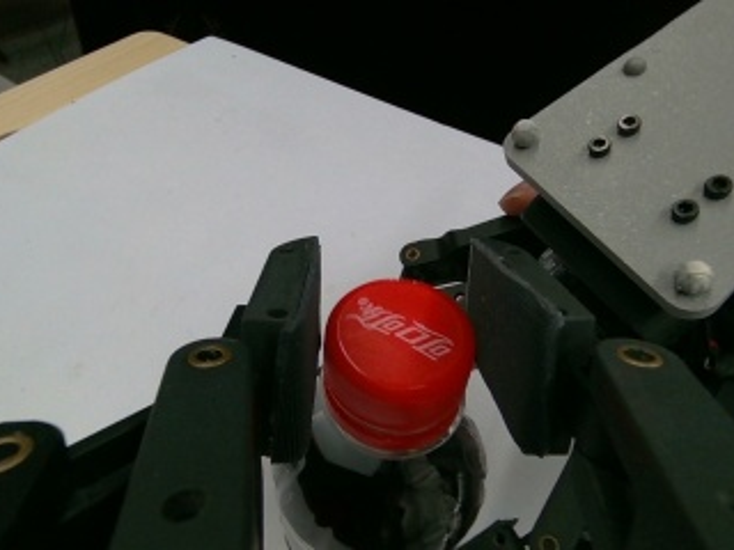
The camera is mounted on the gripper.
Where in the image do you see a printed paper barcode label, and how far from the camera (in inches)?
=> No printed paper barcode label in view, so I can't say.
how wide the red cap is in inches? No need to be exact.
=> About 1 in, judging by the image.
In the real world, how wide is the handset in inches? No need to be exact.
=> This photo doesn't show any handset.
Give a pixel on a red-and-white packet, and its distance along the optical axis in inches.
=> There isn't a red-and-white packet in this view.
